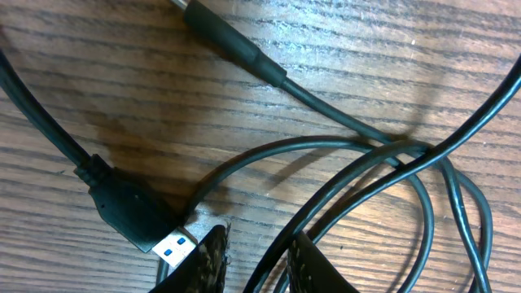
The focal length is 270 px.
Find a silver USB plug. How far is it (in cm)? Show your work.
Position in the image: (177, 244)
Edges: (162, 259), (189, 232)
Size in pixels = sqrt((189 - 162)**2 + (259 - 232)**2) = 38 px
Actual size ~ 1.3 cm
Distance from the camera = focal length * actual size / size in pixels = 270 * 1.3 / 38 = 9.2 cm
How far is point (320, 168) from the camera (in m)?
0.107
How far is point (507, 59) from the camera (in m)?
0.103
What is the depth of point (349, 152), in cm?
10.6
